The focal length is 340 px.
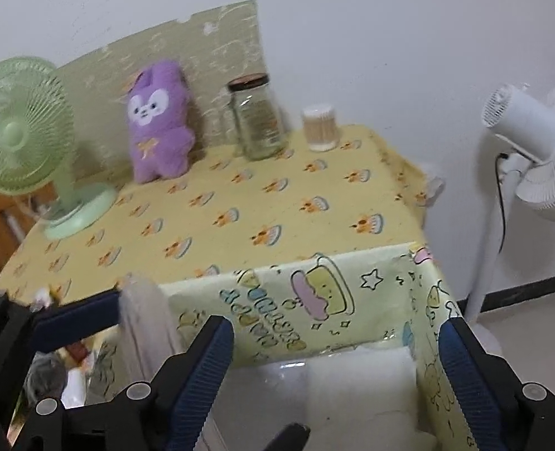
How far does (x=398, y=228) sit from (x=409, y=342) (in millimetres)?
181

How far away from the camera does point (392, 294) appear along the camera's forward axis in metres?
0.20

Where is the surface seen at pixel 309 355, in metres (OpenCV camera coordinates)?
(0.020, 0.092, 0.229)

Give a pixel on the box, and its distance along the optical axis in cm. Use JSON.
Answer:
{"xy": [338, 297], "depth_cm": 20.3}

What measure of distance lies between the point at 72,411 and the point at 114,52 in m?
0.71

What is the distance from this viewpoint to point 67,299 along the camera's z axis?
387 mm

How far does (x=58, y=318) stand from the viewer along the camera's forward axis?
0.12 m

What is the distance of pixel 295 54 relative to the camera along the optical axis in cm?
58.7

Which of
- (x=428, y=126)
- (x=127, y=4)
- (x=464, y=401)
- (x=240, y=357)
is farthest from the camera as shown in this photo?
(x=428, y=126)

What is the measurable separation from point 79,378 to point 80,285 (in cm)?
17.8

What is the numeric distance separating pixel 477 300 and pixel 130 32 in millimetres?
1032

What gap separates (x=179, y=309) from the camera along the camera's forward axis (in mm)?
210

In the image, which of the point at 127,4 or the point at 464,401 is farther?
the point at 127,4

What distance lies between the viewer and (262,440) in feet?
0.61

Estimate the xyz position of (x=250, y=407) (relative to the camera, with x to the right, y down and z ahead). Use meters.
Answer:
(-0.022, 0.122, 0.210)

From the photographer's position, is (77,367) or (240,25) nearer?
(77,367)

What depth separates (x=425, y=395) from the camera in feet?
0.56

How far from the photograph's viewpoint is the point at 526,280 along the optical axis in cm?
91.3
